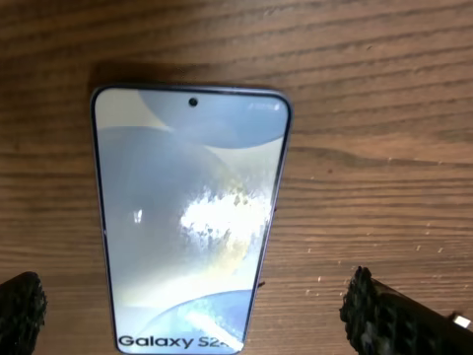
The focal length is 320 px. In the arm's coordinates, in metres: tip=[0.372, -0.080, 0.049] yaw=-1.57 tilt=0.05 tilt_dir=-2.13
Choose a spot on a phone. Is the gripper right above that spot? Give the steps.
Phone: at (190, 141)
Going straight down, the gripper lands at: (193, 201)
Gap right in the image ≈ -0.001 m
Gap up in the image ≈ 0.029 m
Image right, in the arm's axes = (cos(yaw), sin(yaw)) = (cos(-1.57), sin(-1.57)) = (0.001, -1.000)
Image up, in the arm's axes = (-sin(yaw), cos(yaw)) = (1.000, 0.001)
Move = gap right × image right + gap up × image up = -0.001 × (0.001, -1.000) + 0.029 × (1.000, 0.001) = (0.029, 0.001) m
New position = tip + move = (0.372, -0.080) + (0.029, 0.001) = (0.401, -0.079) m
Length of the move = √(0.029² + 0.001²) = 0.029 m
Lined up (within 0.02 m)? 0.029 ≥ 0.02, so no
